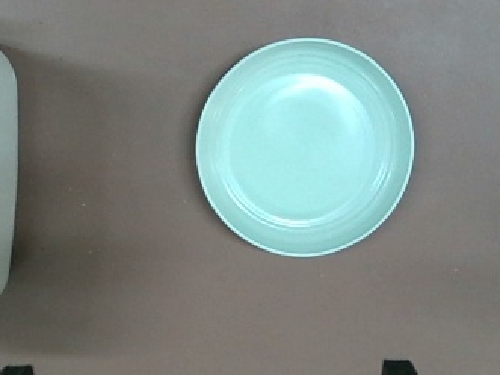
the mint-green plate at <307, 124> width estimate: 20.0 centimetres
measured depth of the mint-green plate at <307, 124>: 54.6 centimetres
